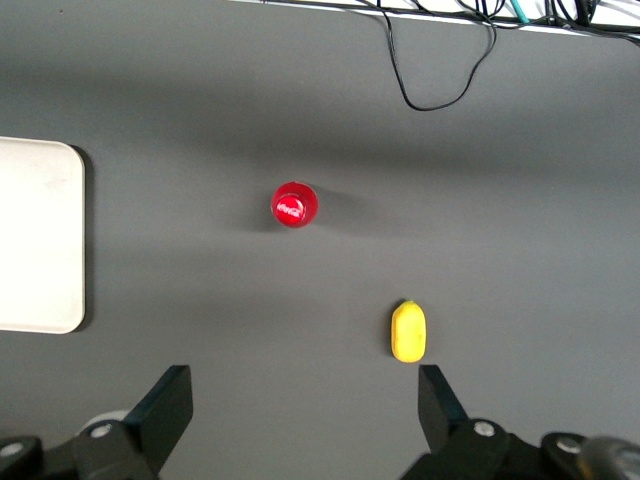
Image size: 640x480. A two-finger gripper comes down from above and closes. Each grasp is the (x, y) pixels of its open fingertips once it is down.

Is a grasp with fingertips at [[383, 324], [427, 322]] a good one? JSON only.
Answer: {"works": true}

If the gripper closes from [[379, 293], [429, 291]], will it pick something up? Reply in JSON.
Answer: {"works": false, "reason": "slips"}

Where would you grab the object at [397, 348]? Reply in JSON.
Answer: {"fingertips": [[382, 327], [427, 327]]}

